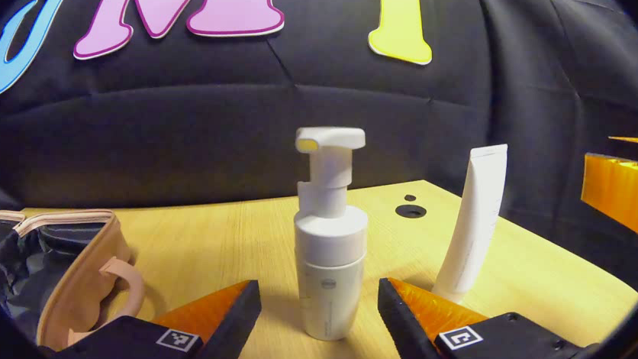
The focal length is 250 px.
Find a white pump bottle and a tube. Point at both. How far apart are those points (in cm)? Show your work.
White pump bottle: at (330, 221), depth ~ 12.2 cm
Tube: at (489, 156), depth ~ 14.2 cm
Offset across the image ~ 11.8 cm
Depth offset = 14.2 - 12.2 = 2.0 cm
Distance = sqrt(offset across the image**2 + depth offset**2) = sqrt(11.8**2 + 2.0**2) = 12.0 cm
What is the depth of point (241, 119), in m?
0.355
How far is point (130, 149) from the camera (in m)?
0.307
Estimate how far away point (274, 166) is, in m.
0.413
